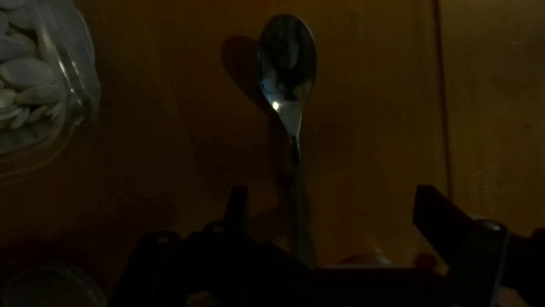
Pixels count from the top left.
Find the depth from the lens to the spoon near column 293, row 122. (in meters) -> 0.172 meters.
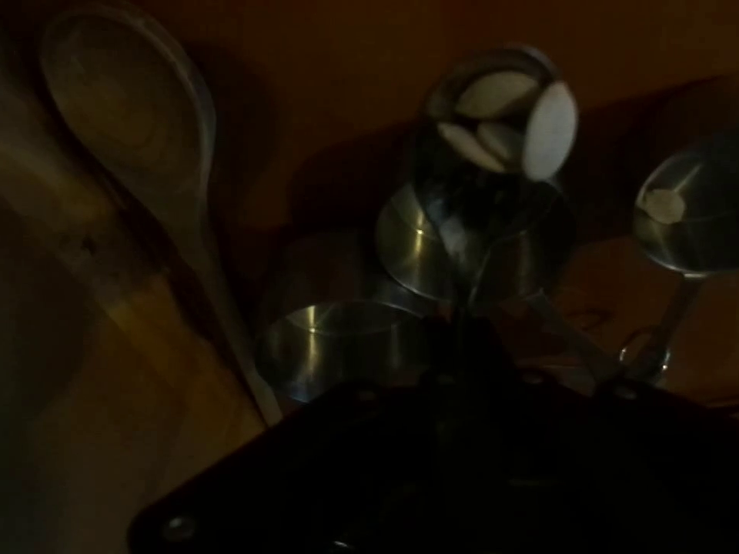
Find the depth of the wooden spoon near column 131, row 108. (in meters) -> 0.197 meters.
